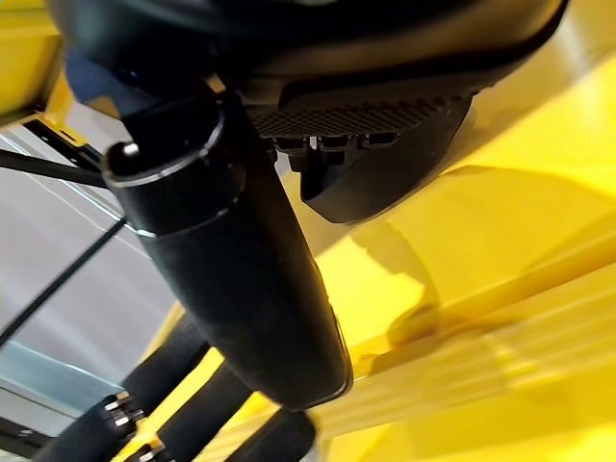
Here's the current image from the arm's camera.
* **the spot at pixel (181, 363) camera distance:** 12.9 centimeters
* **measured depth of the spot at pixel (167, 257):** 5.3 centimeters
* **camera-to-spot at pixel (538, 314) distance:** 10.9 centimeters
